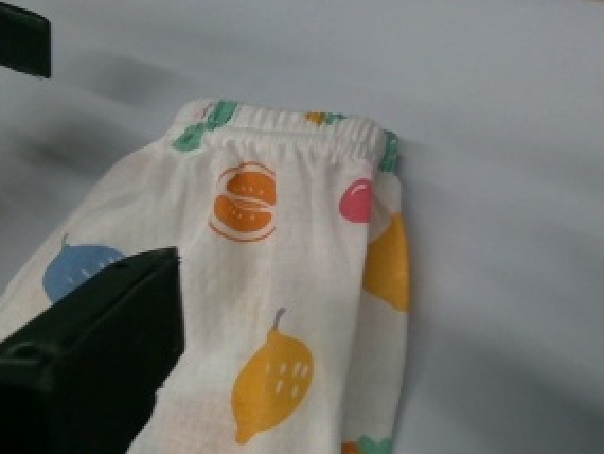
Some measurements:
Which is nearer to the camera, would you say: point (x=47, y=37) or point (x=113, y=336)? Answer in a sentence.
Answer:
The nearer one is point (x=113, y=336).
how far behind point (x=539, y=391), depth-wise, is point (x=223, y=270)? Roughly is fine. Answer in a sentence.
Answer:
Point (x=223, y=270) is farther by 4 centimeters.
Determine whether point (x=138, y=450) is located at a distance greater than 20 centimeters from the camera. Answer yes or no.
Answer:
no
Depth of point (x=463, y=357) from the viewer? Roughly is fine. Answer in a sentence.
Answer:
It's 13 centimeters away.
